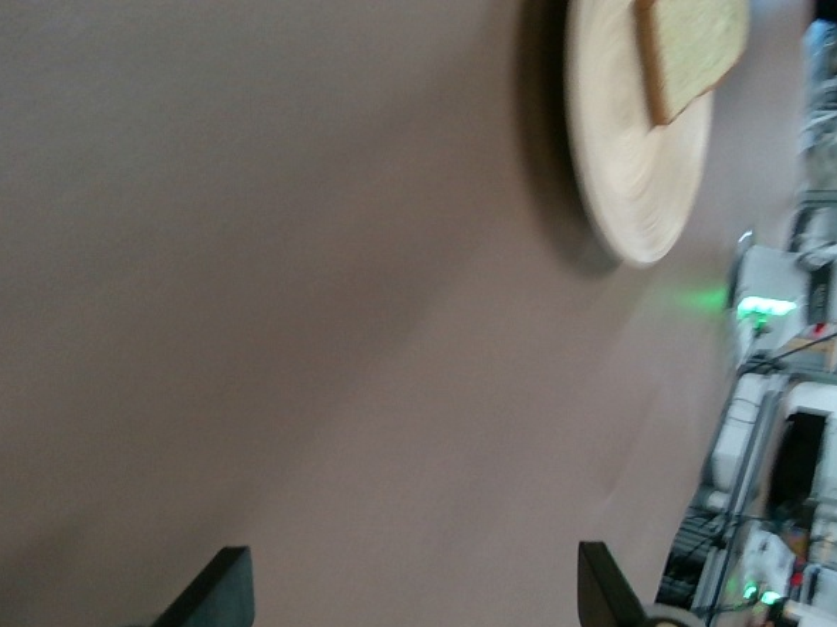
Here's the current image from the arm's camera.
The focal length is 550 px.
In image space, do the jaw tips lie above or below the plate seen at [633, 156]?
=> below
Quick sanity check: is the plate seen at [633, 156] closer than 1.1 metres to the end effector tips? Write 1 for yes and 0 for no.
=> 1
